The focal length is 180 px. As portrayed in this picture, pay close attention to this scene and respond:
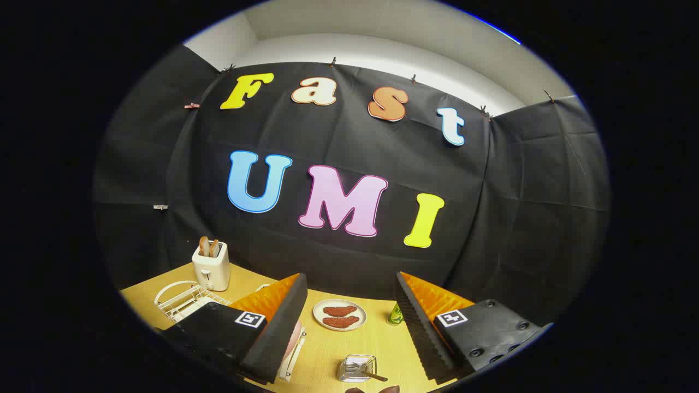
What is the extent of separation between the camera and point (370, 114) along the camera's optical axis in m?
0.748

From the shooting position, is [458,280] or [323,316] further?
[458,280]

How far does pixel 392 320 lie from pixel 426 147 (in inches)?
34.52

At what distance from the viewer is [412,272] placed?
2.670ft

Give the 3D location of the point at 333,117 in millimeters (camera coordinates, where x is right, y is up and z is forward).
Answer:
(-90, 457, 731)

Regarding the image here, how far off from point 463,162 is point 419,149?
0.282m

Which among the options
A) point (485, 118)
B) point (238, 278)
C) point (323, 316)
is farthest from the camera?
point (485, 118)

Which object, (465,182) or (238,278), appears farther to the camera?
(465,182)

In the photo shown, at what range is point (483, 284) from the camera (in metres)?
0.742

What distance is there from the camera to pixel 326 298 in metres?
0.641

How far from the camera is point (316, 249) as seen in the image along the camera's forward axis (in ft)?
2.472

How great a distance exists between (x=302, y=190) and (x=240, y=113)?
0.612 m

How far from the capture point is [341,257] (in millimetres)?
766

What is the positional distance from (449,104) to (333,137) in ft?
2.427

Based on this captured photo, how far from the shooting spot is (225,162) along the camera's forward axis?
69.4 centimetres

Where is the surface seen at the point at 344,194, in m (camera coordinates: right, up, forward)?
(-0.039, 0.044, 0.754)

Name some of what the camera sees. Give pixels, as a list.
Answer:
- pink plate (295, 334)
- spoon (374, 376)
- wooden table (349, 341)

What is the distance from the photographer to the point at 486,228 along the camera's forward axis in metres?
0.808
